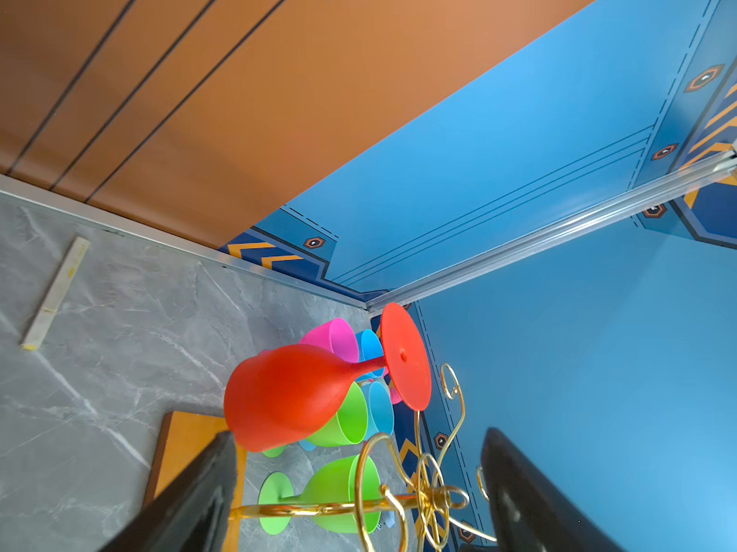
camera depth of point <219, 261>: 21.7 in
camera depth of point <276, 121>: 14.8 in
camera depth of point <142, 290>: 16.4 in
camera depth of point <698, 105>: 21.3 in
